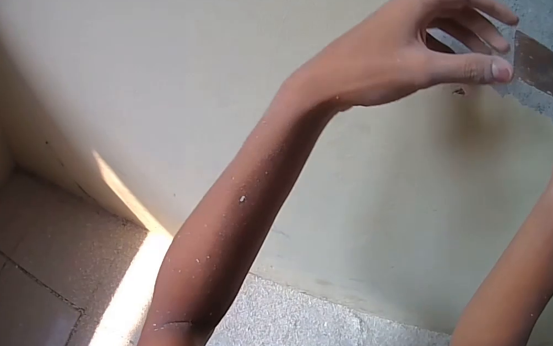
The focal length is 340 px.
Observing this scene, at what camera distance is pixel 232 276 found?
0.281m

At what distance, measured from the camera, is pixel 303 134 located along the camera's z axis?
0.236 meters

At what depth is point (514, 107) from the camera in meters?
0.301

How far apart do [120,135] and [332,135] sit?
0.440 metres

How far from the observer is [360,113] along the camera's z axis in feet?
1.289

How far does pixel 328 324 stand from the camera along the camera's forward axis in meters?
0.777

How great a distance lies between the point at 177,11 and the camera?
570 mm

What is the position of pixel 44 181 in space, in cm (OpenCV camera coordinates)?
(-71.2, 1.7, 86.2)

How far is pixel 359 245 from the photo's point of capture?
59.6 centimetres

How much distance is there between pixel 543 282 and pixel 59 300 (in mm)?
951

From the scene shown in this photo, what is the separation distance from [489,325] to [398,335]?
2.008 ft

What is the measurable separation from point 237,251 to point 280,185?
0.065m

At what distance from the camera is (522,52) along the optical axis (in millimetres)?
175

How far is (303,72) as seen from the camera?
0.222 m

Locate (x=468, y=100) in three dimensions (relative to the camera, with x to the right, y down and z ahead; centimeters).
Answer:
(20.6, -8.1, 32.0)

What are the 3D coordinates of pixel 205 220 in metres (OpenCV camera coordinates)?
(-0.056, 0.037, 0.264)

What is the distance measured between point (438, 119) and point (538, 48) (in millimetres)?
202
